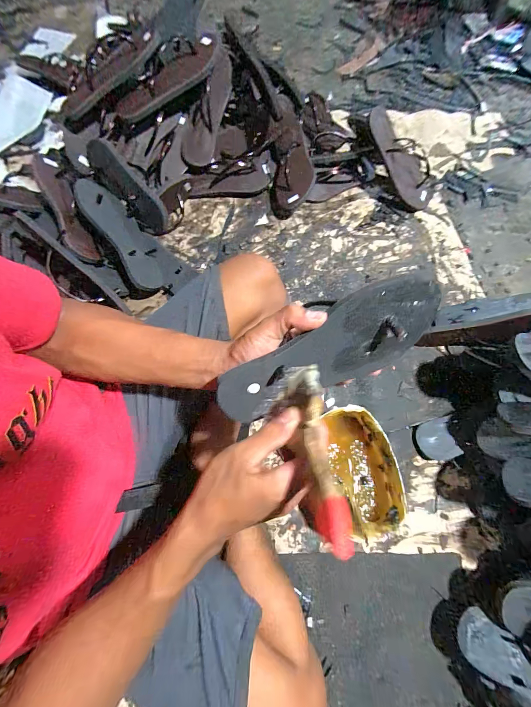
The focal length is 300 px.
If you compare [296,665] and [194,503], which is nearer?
[194,503]

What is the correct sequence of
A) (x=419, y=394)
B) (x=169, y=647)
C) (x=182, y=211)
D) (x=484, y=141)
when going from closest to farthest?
(x=169, y=647), (x=419, y=394), (x=182, y=211), (x=484, y=141)

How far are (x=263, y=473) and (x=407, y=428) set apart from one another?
0.423 meters

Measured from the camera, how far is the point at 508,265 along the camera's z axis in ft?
2.328

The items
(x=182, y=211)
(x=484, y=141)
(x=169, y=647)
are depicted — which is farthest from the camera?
(x=484, y=141)

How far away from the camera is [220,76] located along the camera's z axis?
64.2cm

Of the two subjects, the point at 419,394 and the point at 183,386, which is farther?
the point at 419,394

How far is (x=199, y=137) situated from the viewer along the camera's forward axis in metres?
0.684

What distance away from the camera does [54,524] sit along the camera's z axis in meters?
0.266

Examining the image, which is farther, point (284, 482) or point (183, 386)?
point (183, 386)

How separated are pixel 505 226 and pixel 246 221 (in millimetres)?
649

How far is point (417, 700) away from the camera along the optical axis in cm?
44.6

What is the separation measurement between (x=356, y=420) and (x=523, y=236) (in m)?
0.658

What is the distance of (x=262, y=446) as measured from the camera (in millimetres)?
264

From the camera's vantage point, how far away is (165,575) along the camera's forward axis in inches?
9.71

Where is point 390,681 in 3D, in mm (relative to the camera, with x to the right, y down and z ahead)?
(191, 503, 456)

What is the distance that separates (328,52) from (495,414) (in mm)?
1220

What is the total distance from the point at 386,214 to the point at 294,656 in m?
0.853

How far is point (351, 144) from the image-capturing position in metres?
0.755

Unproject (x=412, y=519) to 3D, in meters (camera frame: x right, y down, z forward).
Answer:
(0.258, 0.292, 0.523)

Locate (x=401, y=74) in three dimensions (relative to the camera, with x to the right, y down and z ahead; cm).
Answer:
(42.9, -87.8, 93.6)

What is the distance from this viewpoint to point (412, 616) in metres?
0.481

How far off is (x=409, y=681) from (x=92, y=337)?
0.677 m
